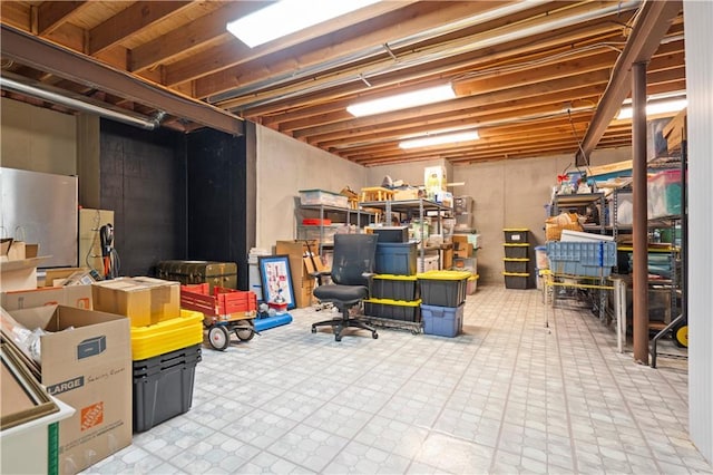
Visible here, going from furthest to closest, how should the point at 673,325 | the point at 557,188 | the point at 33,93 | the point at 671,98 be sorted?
the point at 557,188 → the point at 671,98 → the point at 33,93 → the point at 673,325

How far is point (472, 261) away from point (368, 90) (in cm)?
443

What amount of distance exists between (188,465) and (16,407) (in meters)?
0.92

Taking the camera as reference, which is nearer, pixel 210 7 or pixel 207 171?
pixel 210 7

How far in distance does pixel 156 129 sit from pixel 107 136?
744 mm

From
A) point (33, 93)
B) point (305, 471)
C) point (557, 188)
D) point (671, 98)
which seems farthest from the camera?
point (557, 188)

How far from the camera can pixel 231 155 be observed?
5.09 m

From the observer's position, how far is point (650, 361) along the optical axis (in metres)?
2.87

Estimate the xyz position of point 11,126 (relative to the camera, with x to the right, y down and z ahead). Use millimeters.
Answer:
(-4180, -1344, 4012)

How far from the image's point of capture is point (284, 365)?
286 centimetres

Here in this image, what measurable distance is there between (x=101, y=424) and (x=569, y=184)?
238 inches

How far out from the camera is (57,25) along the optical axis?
2.80 metres

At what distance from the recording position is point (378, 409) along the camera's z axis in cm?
211

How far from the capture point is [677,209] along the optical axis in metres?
2.88

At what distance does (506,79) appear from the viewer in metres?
3.98

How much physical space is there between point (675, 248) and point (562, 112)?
240 centimetres

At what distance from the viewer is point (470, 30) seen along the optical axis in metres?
3.06

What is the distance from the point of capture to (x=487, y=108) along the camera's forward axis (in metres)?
4.85

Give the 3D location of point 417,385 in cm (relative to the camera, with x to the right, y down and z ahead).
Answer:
(45, 110, 247)

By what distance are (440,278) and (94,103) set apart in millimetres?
4640

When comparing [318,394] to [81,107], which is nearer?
[318,394]

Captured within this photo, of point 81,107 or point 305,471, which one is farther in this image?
point 81,107

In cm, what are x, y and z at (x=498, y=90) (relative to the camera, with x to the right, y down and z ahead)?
(186, -192, 434)
